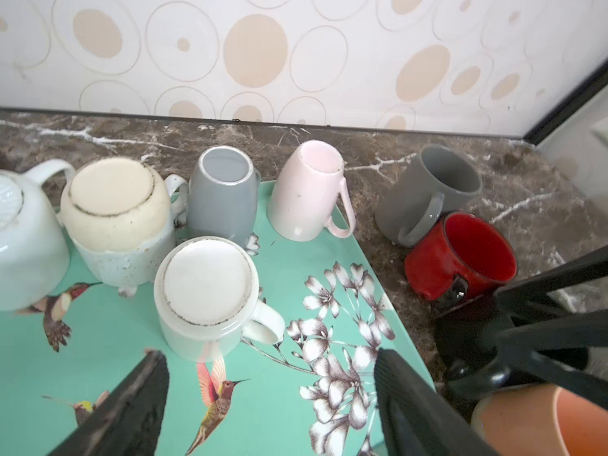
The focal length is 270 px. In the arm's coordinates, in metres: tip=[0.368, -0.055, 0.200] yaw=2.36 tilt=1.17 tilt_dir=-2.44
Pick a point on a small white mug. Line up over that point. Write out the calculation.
Small white mug: at (206, 289)
Where the gripper would land: (223, 421)
Offset right in the picture: about -0.027 m
Offset up in the picture: about 0.072 m
Picture right, in the arm's axes = (cos(yaw), sin(yaw)) = (cos(2.36), sin(2.36)) = (-0.710, 0.704)
Picture up, in the arm's axes = (-sin(yaw), cos(yaw)) = (-0.704, -0.710)
Move = offset right * picture right + offset up * picture up = -0.027 * (-0.710, 0.704) + 0.072 * (-0.704, -0.710) = (-0.032, -0.070) m
New position = tip + move = (0.368, -0.055) + (-0.032, -0.070) = (0.336, -0.125) m
Length of the move = sqrt((-0.032)^2 + (-0.070)^2) = 0.077 m
Already lined up (within 0.02 m)? 0.077 >= 0.02, so no
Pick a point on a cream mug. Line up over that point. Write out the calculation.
Cream mug: at (115, 204)
Where the gripper would land: (223, 421)
Offset right in the picture: about -0.108 m
Offset up in the picture: about 0.128 m
Picture right, in the arm's axes = (cos(yaw), sin(yaw)) = (cos(2.36), sin(2.36)) = (-0.710, 0.704)
Picture up, in the arm's axes = (-sin(yaw), cos(yaw)) = (-0.704, -0.710)
Move = offset right * picture right + offset up * picture up = -0.108 * (-0.710, 0.704) + 0.128 * (-0.704, -0.710) = (-0.013, -0.167) m
New position = tip + move = (0.368, -0.055) + (-0.013, -0.167) = (0.355, -0.222) m
Length of the move = sqrt((-0.013)^2 + (-0.167)^2) = 0.168 m
Already lined up (within 0.02 m)? 0.168 >= 0.02, so no
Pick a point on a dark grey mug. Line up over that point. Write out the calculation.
Dark grey mug: at (433, 188)
Where the gripper would land: (223, 421)
Offset right in the picture: about 0.211 m
Offset up in the picture: about 0.199 m
Picture right, in the arm's axes = (cos(yaw), sin(yaw)) = (cos(2.36), sin(2.36)) = (-0.710, 0.704)
Picture up, in the arm's axes = (-sin(yaw), cos(yaw)) = (-0.704, -0.710)
Move = offset right * picture right + offset up * picture up = 0.211 * (-0.710, 0.704) + 0.199 * (-0.704, -0.710) = (-0.290, 0.007) m
New position = tip + move = (0.368, -0.055) + (-0.290, 0.007) = (0.078, -0.048) m
Length of the move = sqrt((-0.290)^2 + 0.007^2) = 0.290 m
Already lined up (within 0.02 m)? 0.290 >= 0.02, so no
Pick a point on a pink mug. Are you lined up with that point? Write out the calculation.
Pink mug: at (310, 192)
Where the gripper would land: (223, 421)
Offset right in the picture: about 0.069 m
Offset up in the picture: about 0.185 m
Picture right, in the arm's axes = (cos(yaw), sin(yaw)) = (cos(2.36), sin(2.36)) = (-0.710, 0.704)
Picture up, in the arm's axes = (-sin(yaw), cos(yaw)) = (-0.704, -0.710)
Move = offset right * picture right + offset up * picture up = 0.069 * (-0.710, 0.704) + 0.185 * (-0.704, -0.710) = (-0.179, -0.083) m
New position = tip + move = (0.368, -0.055) + (-0.179, -0.083) = (0.189, -0.138) m
Length of the move = sqrt((-0.179)^2 + (-0.083)^2) = 0.197 m
Lined up (within 0.02 m)? 0.197 >= 0.02, so no
